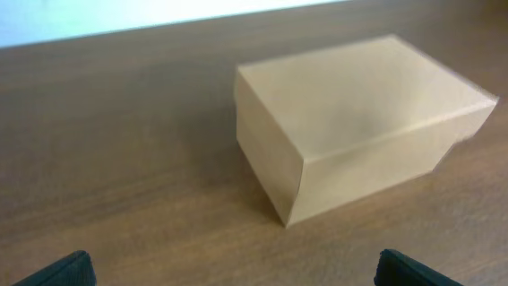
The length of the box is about 22.3 cm.
